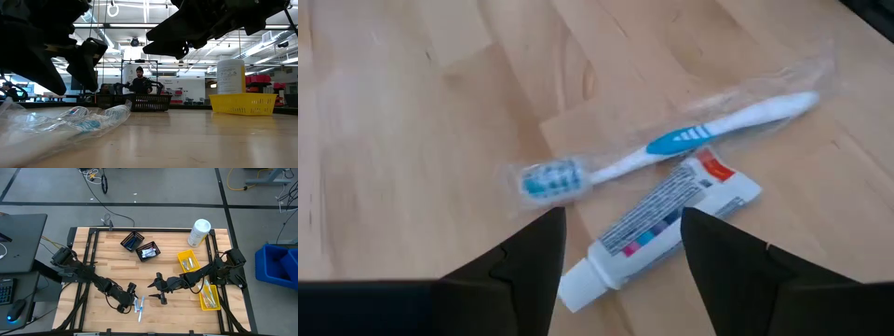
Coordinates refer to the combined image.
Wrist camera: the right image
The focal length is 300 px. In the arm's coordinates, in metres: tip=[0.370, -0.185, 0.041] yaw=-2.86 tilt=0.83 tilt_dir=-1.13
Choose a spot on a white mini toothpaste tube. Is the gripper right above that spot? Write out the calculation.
White mini toothpaste tube: at (663, 227)
Where the gripper would land: (631, 239)
Gap right in the picture ≈ 0.014 m
Gap up in the picture ≈ 0.006 m
Picture right, in the arm's axes = (cos(yaw), sin(yaw)) = (cos(-2.86), sin(-2.86)) = (-0.961, -0.278)
Picture up, in the arm's axes = (-sin(yaw), cos(yaw)) = (0.278, -0.961)
Move = gap right × picture right + gap up × picture up = 0.014 × (-0.961, -0.278) + 0.006 × (0.278, -0.961) = (-0.012, -0.010) m
New position = tip + move = (0.370, -0.185) + (-0.012, -0.010) = (0.358, -0.195) m
Length of the move = √((-0.012)² + (-0.010)²) = 0.016 m
Lined up (within 0.02 m)? 0.016 < 0.02, so yes
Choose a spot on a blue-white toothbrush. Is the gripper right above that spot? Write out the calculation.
Blue-white toothbrush: at (670, 145)
Where the gripper would land: (631, 239)
Gap right in the picture ≈ 0.022 m
Gap up in the picture ≈ 0.049 m
Picture right, in the arm's axes = (cos(yaw), sin(yaw)) = (cos(-2.86), sin(-2.86)) = (-0.961, -0.278)
Picture up, in the arm's axes = (-sin(yaw), cos(yaw)) = (0.278, -0.961)
Move = gap right × picture right + gap up × picture up = 0.022 × (-0.961, -0.278) + 0.049 × (0.278, -0.961) = (-0.008, -0.053) m
New position = tip + move = (0.370, -0.185) + (-0.008, -0.053) = (0.362, -0.238) m
Length of the move = √((-0.008)² + (-0.053)²) = 0.054 m
Lined up (within 0.02 m)? 0.054 ≥ 0.02, so no
